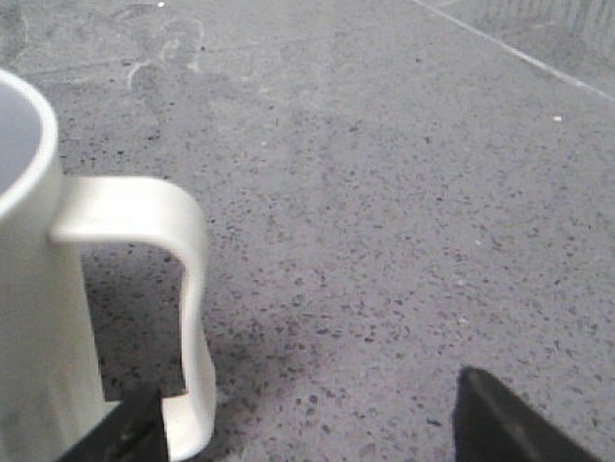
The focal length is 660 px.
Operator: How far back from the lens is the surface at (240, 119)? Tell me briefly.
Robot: 33 cm or so.
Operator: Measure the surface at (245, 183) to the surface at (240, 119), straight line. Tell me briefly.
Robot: ~6 cm
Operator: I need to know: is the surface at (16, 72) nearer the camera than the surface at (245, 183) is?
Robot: no
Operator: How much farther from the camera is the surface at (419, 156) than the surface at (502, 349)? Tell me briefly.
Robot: The surface at (419, 156) sits 9 cm further back.
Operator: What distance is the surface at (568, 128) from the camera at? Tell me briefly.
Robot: Maybe 34 cm.
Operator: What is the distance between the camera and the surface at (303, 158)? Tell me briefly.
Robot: Roughly 30 cm from the viewpoint.
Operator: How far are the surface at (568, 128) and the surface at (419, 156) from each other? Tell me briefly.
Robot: Straight line: 9 cm.
